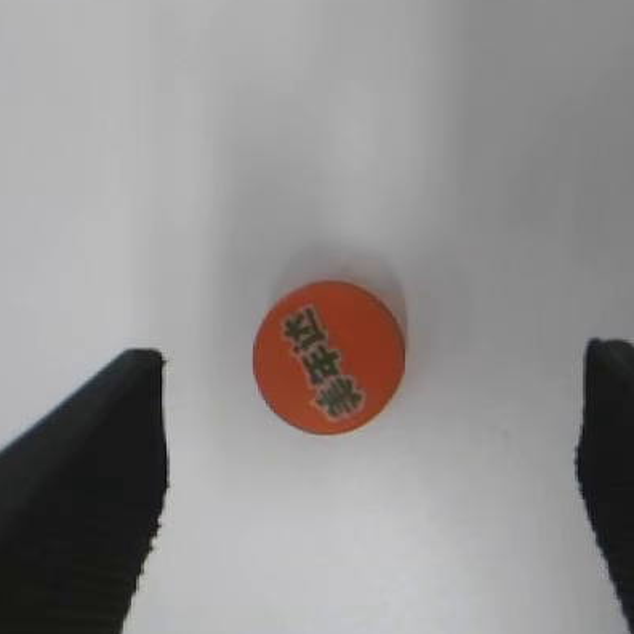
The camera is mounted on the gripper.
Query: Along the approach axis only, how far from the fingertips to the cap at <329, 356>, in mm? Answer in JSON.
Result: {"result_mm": 24}
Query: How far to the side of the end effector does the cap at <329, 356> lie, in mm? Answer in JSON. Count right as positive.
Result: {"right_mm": -8}
